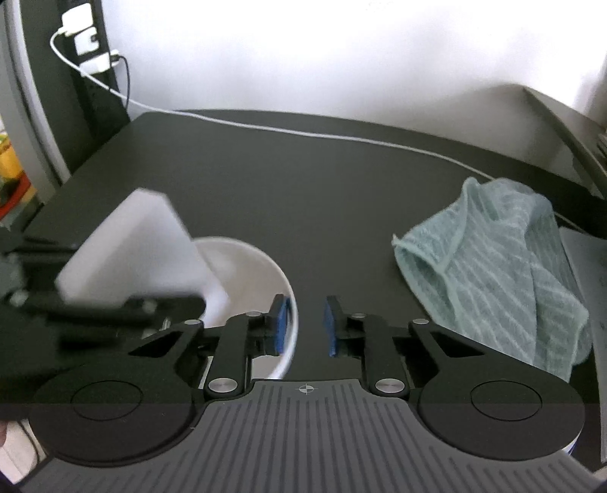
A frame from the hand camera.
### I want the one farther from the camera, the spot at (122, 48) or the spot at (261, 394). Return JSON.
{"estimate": "spot at (122, 48)"}

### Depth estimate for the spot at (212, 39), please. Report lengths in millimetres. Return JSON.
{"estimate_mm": 351}

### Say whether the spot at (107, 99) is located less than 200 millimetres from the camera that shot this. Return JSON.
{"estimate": false}

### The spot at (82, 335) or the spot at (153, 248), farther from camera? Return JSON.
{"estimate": "spot at (153, 248)"}

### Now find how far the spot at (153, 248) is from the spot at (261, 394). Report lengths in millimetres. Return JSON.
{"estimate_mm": 103}

